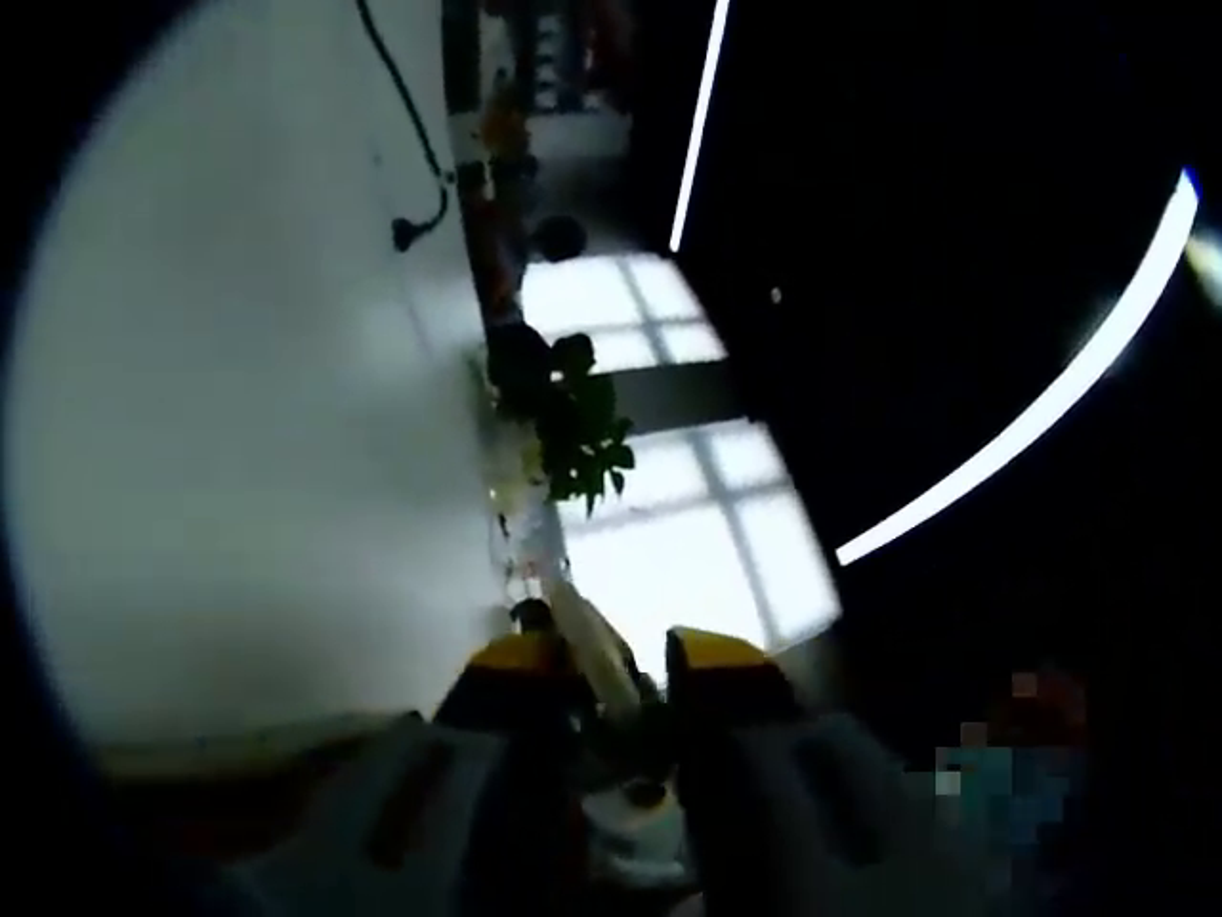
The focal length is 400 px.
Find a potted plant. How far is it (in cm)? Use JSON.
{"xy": [545, 383], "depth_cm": 97.7}
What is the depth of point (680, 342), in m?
3.38
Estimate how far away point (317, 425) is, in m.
0.17
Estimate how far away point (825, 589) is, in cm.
252.9
